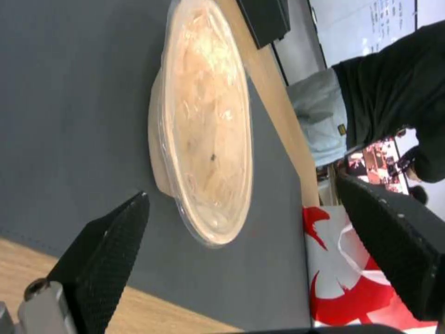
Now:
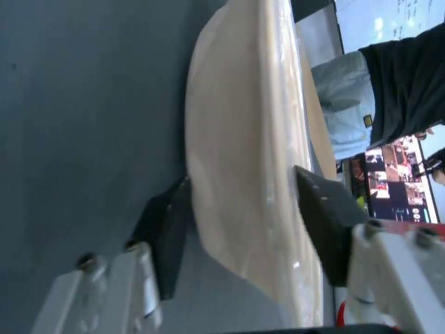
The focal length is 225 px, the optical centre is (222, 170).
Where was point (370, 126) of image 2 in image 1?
[344, 134]
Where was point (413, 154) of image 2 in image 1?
[391, 158]
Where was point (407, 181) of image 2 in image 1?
[387, 183]
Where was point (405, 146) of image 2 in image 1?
[384, 151]
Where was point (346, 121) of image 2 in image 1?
[322, 131]
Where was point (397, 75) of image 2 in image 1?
[363, 88]
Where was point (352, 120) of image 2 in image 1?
[328, 130]
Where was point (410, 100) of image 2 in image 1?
[376, 109]
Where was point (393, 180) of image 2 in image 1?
[374, 183]
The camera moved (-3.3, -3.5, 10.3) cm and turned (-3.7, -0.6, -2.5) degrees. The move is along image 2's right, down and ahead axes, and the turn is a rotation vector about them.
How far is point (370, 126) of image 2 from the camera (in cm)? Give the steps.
Same point in image 1: (344, 134)
Lens distortion: small, but non-square pixels can throw off triangulation
Depth ~ 100.6 cm
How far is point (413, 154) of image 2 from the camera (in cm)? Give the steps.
Same point in image 1: (391, 158)
Lens distortion: small
Corrected for the turn = (391, 158) rotated by (3.7, 0.6, 2.5) degrees = (396, 151)
Disparity in x = 396 - 413 = -17 px
Pixels from centre = 396 - 222 = 174 px
Depth = (focal length * move right - pixels from centre * move ahead) / disparity = (225 * (-3.3) - 174 * 10.3) / (-17) = (-742.5 - 1792.2) / (-17) = -2534.7 / (-17) = 149.1 cm
